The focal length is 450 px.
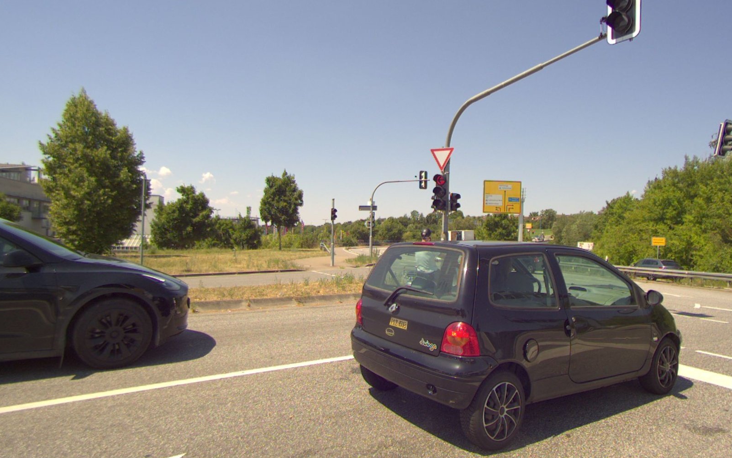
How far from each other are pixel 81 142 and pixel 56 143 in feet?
4.86

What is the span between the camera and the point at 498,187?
49.7m

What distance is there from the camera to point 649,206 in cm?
4038

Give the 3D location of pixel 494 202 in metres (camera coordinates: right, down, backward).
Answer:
(14.40, -2.87, -49.71)

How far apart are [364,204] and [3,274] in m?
30.6

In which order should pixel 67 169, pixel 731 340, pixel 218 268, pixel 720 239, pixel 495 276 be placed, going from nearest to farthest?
pixel 495 276, pixel 731 340, pixel 218 268, pixel 67 169, pixel 720 239

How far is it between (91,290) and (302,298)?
496 cm

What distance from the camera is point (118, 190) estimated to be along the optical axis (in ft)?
80.7

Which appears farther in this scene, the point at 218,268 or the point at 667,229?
the point at 667,229

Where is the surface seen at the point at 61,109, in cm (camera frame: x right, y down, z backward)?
(-1534, -581, -2326)

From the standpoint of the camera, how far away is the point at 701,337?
6886 mm

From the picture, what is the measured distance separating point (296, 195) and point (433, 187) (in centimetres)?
3299

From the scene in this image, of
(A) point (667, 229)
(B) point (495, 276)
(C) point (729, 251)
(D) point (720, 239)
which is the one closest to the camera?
(B) point (495, 276)

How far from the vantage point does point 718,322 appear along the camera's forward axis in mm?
8411

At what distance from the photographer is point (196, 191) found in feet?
142

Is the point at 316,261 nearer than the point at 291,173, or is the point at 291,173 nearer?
the point at 316,261

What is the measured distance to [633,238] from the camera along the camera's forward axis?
39998 millimetres

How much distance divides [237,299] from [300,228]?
6271cm

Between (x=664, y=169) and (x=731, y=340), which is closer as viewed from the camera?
(x=731, y=340)

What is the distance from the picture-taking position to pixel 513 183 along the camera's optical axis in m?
49.7

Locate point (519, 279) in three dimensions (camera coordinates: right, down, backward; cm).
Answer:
(128, 41, -370)

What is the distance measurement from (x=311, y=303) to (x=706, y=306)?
31.8ft

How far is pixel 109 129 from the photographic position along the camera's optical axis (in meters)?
24.3
